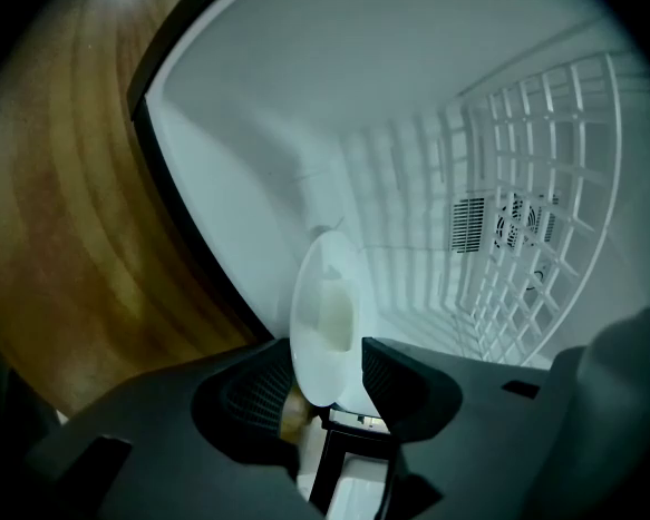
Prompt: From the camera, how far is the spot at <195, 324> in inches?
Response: 4.2 in

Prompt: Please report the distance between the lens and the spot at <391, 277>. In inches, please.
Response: 12.1 in

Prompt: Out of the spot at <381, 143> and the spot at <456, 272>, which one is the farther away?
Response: the spot at <456, 272>

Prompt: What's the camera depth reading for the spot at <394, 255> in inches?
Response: 11.0 in

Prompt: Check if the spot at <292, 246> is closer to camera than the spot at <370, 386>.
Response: no

